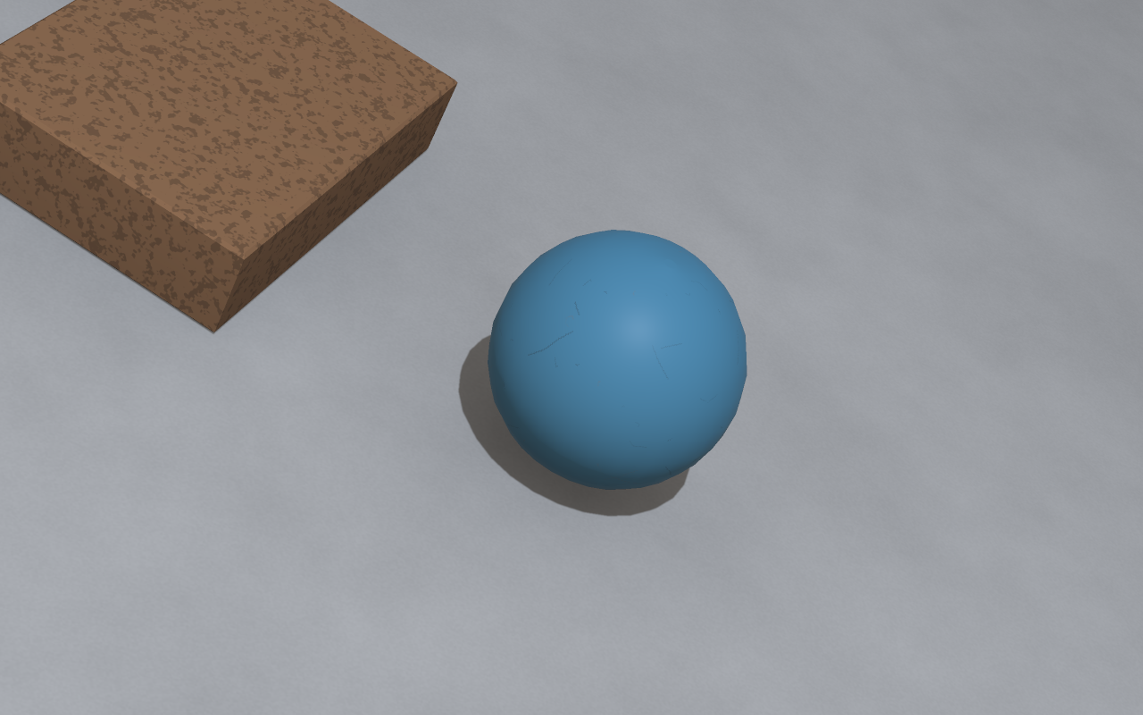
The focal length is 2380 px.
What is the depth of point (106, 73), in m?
0.535
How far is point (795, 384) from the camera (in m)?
0.593
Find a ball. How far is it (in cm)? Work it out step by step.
Pixel: (617, 359)
Endpoints: (502, 417), (733, 301)
Size in the image = sqrt((733 - 502)**2 + (417 - 301)**2) = 258 px
Actual size ~ 5.5 cm
Depth = focal length * actual size / size in the image = 2380 * 5.5 / 258 = 50.7 cm
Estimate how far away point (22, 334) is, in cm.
49.5
